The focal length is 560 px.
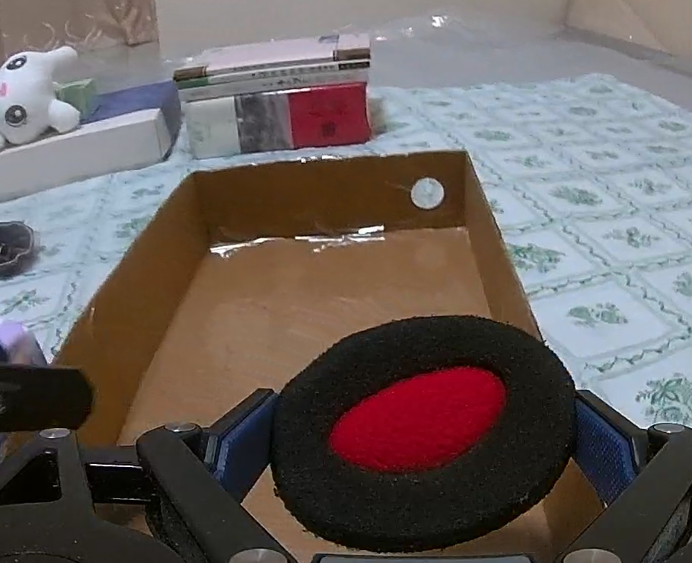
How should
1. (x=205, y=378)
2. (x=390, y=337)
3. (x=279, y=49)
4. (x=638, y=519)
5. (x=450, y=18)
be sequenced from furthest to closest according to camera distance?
(x=450, y=18) → (x=279, y=49) → (x=205, y=378) → (x=390, y=337) → (x=638, y=519)

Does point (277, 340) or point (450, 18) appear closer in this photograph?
point (277, 340)

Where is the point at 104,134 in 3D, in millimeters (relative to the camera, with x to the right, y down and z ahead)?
(-289, -168, 618)

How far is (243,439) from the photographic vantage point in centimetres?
11.7

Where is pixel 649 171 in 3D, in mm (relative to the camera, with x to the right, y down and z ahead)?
(325, -118, 546)

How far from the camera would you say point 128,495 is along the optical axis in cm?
8.9

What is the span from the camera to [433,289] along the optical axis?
1.230 feet

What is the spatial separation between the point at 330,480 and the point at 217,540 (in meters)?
0.058

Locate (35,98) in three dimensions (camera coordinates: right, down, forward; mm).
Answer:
(-385, -214, 596)

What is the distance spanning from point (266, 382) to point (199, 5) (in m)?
1.342

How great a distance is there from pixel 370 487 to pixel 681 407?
0.749ft

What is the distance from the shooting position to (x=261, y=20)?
1.404m

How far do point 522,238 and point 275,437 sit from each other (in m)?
0.344

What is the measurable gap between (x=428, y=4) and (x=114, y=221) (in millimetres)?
1276

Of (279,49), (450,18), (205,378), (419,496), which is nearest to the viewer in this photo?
(419,496)

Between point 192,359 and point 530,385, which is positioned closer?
point 530,385

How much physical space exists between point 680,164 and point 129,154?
0.645 m

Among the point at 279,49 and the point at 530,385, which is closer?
the point at 530,385

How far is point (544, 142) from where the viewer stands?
0.622 meters

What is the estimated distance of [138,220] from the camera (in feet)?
1.707

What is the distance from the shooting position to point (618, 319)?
334 millimetres

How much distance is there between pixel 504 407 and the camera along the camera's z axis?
0.128m

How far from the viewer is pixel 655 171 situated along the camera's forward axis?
55.0 cm
